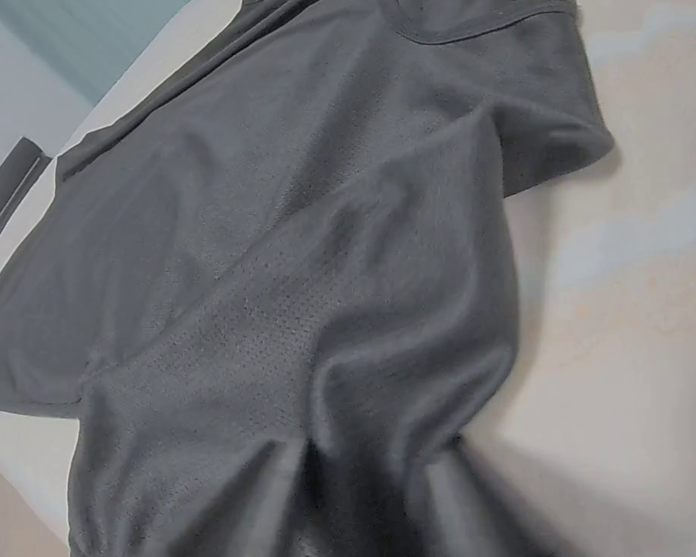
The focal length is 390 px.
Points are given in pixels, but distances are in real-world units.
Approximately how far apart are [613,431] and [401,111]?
134mm

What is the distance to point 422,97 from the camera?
0.15 meters

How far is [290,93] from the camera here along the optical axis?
0.746 ft

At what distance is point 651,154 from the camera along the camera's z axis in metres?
0.09

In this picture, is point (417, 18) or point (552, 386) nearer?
point (552, 386)

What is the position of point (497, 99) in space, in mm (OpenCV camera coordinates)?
(54, -63, 126)

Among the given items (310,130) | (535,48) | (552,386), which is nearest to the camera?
(552,386)

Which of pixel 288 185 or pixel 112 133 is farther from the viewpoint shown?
pixel 112 133

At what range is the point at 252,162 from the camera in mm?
230

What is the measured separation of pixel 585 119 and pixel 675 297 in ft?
0.20

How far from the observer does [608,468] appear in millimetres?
66

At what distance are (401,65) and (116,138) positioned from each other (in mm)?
398

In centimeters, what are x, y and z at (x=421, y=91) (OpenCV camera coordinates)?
(3.1, -7.6, 14.9)

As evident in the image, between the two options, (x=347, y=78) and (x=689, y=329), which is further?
(x=347, y=78)

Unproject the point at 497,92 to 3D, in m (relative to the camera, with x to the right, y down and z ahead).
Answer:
(0.054, -0.066, 0.126)

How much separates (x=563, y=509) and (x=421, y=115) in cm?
13.9

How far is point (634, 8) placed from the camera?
4.38 inches

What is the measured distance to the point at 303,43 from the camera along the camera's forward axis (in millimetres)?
243

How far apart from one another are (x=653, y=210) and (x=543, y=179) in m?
0.04

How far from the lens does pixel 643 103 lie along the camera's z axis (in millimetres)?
95

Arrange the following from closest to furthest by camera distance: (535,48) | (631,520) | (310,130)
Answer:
1. (631,520)
2. (535,48)
3. (310,130)

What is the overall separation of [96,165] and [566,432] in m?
0.52

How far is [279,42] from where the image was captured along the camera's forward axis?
0.27 m
